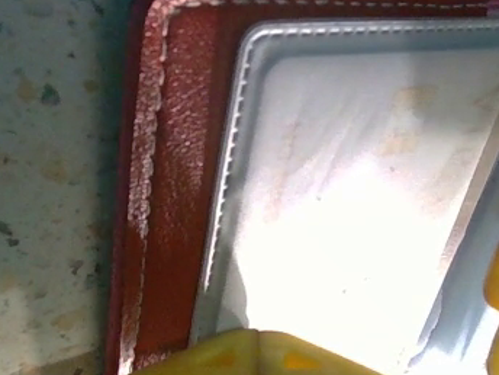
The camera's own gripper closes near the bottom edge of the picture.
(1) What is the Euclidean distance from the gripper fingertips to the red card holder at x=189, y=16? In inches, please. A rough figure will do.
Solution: 2
